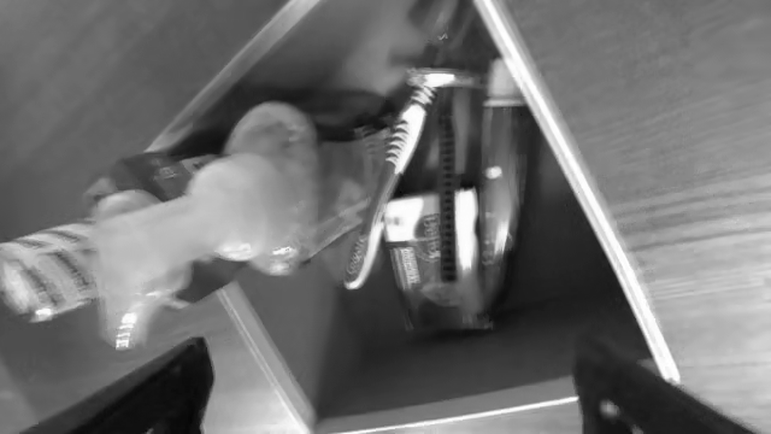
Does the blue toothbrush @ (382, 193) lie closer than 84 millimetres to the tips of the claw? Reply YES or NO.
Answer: NO
